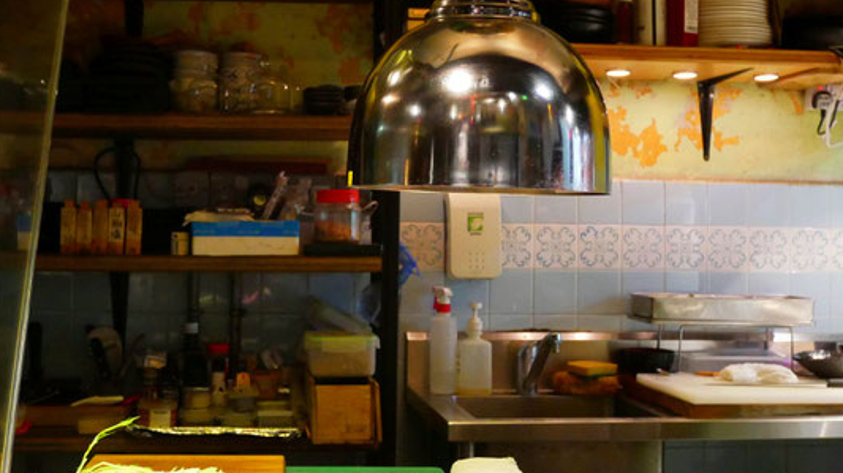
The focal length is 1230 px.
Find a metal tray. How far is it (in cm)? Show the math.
Pixel: (723, 309)
Edge pixels: (630, 306), (813, 310)
Size in pixels = √((813 − 630)² + (310 − 306)²) = 183 px
True size ≈ 33.7 cm
Distance = focal length × true size ÷ size in pixels = 1230 × 33.7 ÷ 183 = 226.5 cm
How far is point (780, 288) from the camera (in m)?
2.359
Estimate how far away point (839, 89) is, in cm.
232.0
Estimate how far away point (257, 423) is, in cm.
202.1
